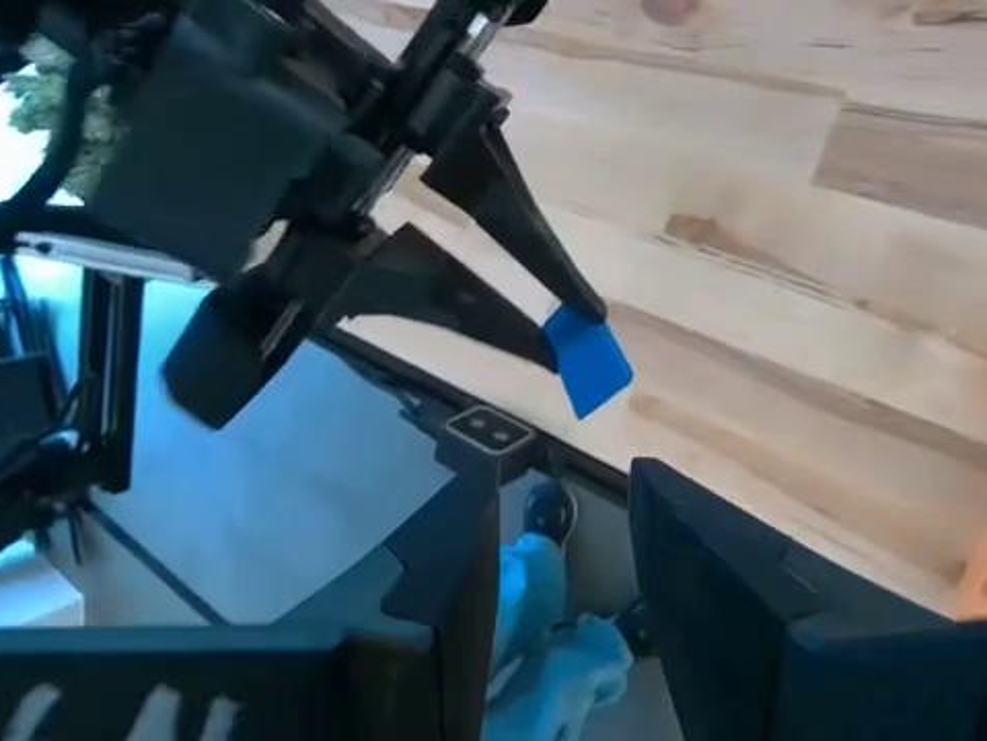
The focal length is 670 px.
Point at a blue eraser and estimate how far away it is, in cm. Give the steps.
Location: (593, 367)
Endpoints: (560, 367), (615, 340)
Apparent size = sqrt((615 - 560)**2 + (367 - 340)**2) = 61 px
Physical size ~ 1.9 cm
Distance from the camera = focal length * physical size / apparent size = 670 * 1.9 / 61 = 20.9 cm
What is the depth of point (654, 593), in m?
0.092
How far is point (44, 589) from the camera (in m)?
2.737
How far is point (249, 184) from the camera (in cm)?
16.4
